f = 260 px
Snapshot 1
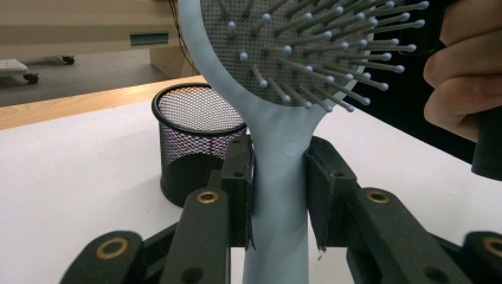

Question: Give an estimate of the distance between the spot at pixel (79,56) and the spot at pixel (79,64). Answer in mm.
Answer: 160 mm.

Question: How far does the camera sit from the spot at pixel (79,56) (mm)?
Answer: 1895 mm.

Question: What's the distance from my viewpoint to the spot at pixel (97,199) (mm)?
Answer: 247 mm.

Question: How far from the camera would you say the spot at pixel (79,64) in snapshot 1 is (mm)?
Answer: 1792 mm.

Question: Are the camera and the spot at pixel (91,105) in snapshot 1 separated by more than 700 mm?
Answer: No.

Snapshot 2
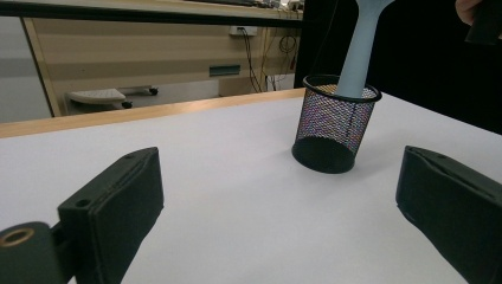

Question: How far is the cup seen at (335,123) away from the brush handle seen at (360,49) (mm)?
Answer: 89 mm.

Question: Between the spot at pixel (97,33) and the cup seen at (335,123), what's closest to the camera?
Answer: The cup seen at (335,123).

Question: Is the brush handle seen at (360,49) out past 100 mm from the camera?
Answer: Yes.

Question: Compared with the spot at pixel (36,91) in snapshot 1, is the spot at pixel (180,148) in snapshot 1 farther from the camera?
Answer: No.

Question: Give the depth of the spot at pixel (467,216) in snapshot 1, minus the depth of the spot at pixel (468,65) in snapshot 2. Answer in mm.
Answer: -486 mm.

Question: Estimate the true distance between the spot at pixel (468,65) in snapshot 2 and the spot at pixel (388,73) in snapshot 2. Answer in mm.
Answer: 256 mm.

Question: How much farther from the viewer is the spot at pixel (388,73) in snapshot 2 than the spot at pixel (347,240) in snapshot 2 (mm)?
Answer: 785 mm.

